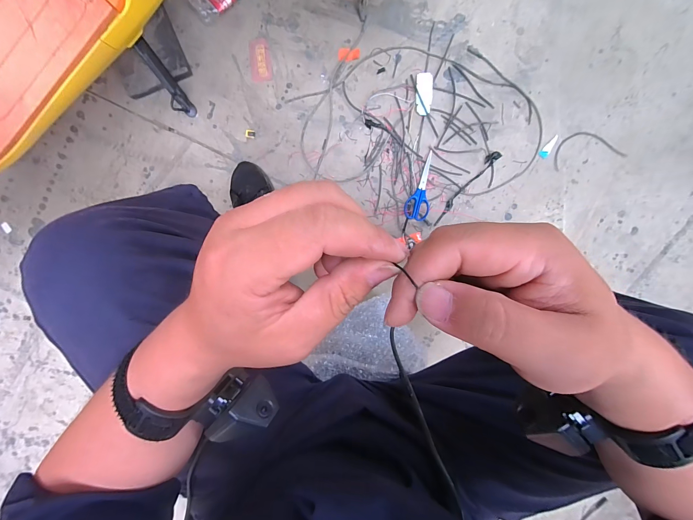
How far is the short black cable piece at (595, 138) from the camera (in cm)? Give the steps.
Edge pixels: (553, 168), (625, 153)
True span across the line of sight ≈ 17.4 cm
Span in the image = √((625 - 553)² + (168 - 153)²) = 74 px
Focal length ≈ 300 px
Distance from the camera = focal length × true span / span in the image = 300 × 17.4 / 74 = 70.5 cm
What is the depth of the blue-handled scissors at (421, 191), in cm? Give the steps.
Edge pixels: (429, 151), (425, 218)
True span across the line of sight ≈ 16.3 cm
Span in the image = √((429 - 425)² + (218 - 151)²) = 67 px
Distance from the camera = focal length × true span / span in the image = 300 × 16.3 / 67 = 73.0 cm
